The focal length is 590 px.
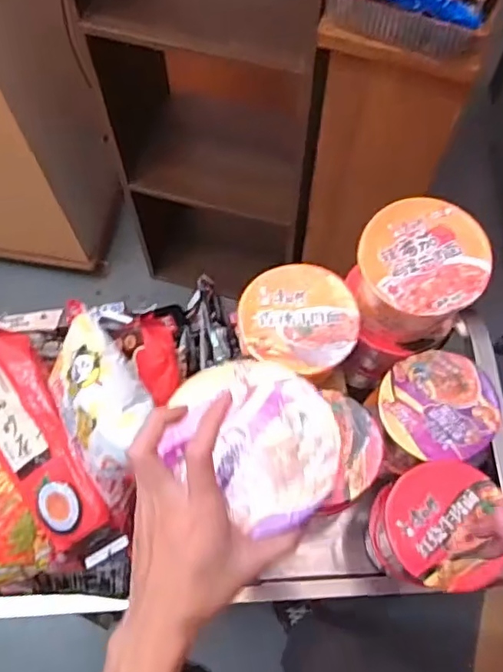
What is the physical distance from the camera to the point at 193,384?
448 mm

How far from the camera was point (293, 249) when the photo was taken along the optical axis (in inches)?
51.34

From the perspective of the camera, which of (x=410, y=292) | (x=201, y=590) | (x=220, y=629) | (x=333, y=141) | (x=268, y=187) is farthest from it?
(x=268, y=187)

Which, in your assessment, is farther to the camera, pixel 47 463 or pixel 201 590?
pixel 47 463

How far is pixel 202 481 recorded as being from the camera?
363mm

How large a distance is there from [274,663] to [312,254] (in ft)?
2.869

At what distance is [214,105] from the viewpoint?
4.605 feet

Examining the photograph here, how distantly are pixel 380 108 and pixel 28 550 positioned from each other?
0.780 m

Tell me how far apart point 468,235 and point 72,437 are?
0.460 metres

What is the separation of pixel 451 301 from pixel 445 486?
192 mm

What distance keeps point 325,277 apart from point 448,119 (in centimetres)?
36.7

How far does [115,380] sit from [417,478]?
1.069ft

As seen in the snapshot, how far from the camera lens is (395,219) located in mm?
626

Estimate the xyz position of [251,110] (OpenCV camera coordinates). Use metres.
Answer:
(-0.001, -0.506, 1.413)

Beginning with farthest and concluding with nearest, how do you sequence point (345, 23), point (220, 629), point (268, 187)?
point (268, 187)
point (220, 629)
point (345, 23)

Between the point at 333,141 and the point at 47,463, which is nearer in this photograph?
the point at 47,463

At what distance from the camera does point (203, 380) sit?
0.448 meters

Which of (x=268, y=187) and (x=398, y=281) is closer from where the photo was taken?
(x=398, y=281)

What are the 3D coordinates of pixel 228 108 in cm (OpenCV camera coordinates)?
(-5.4, -50.9, 141.0)

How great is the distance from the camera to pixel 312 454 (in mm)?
418

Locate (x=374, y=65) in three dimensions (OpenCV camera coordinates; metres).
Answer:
(0.169, -0.367, 0.865)

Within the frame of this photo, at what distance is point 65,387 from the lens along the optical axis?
572 millimetres

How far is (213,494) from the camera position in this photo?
0.364m
